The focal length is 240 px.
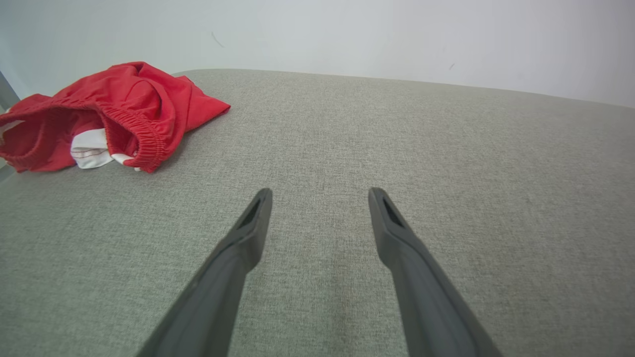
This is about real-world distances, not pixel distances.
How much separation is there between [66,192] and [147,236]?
0.10 meters

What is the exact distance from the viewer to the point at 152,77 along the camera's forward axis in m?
0.25

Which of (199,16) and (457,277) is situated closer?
(457,277)

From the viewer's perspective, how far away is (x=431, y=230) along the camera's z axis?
0.574 ft

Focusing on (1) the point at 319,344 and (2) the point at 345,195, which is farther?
(2) the point at 345,195

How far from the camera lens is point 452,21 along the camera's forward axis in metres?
0.52

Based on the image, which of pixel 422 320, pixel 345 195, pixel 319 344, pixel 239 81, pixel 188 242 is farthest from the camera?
pixel 239 81

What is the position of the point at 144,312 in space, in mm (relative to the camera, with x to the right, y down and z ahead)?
(-101, 83, 140)

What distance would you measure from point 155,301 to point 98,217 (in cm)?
8.4

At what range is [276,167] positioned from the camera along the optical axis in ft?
0.70

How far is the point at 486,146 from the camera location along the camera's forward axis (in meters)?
0.24

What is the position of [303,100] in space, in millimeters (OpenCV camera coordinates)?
(-15, -92, 309)

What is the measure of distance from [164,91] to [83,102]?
0.06 m

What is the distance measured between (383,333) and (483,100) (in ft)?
1.16

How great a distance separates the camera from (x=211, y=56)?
0.59 meters

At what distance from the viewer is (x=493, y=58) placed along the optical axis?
558 millimetres

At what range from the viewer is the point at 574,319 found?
139 mm

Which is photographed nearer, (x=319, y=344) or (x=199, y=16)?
(x=319, y=344)

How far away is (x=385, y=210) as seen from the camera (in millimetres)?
87

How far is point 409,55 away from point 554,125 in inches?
14.24

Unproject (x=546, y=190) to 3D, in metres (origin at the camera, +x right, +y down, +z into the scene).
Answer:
(0.203, 0.016, 0.203)

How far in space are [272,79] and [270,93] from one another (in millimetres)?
64

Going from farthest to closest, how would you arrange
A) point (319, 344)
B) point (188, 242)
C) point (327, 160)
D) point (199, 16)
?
point (199, 16), point (327, 160), point (188, 242), point (319, 344)
